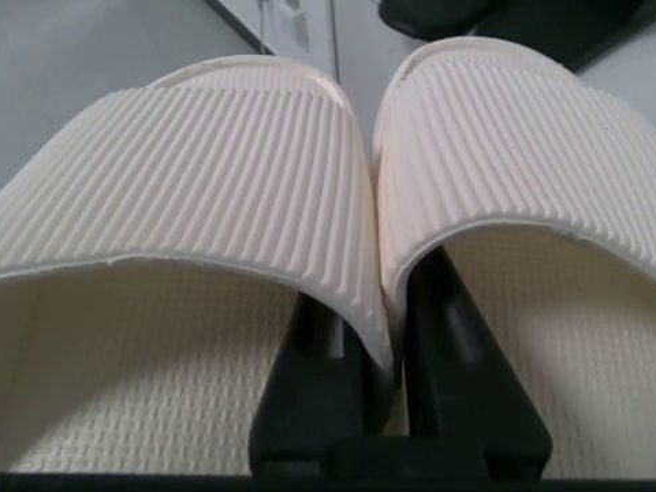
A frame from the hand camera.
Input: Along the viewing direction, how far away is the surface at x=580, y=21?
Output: around 36.2 cm
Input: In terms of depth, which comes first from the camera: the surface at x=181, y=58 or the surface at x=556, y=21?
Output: the surface at x=556, y=21
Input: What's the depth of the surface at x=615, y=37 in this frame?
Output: around 35.6 cm
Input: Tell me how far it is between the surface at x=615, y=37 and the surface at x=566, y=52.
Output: around 4.5 cm
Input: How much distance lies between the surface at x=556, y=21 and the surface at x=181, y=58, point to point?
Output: around 130.1 cm
